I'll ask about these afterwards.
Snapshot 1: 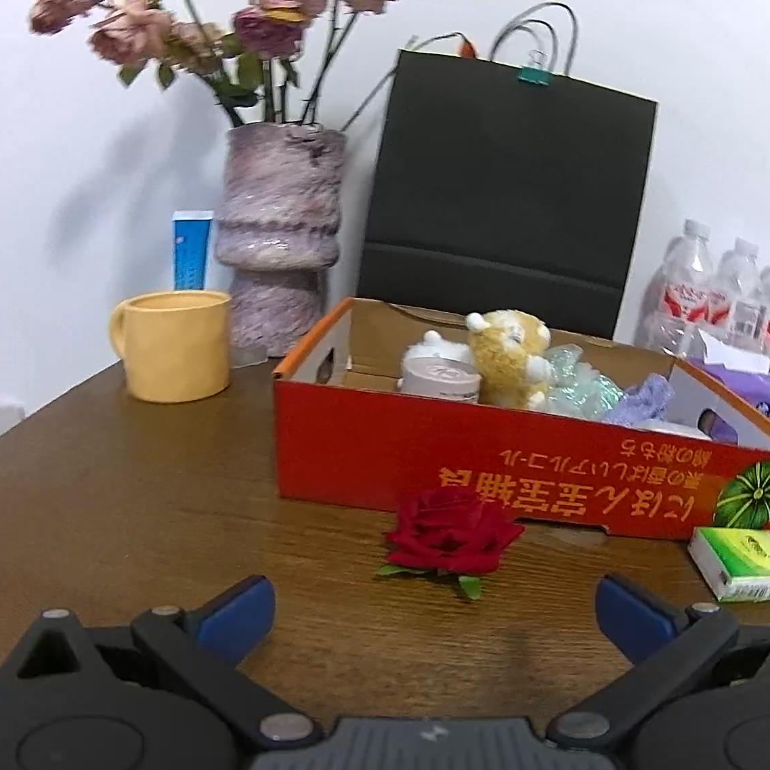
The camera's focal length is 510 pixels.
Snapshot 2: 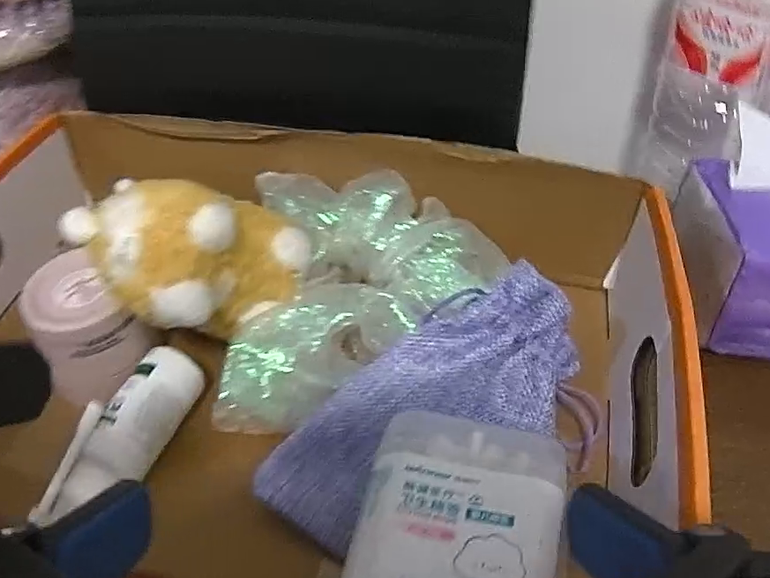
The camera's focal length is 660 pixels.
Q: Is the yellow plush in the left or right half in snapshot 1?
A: right
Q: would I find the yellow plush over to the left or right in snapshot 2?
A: left
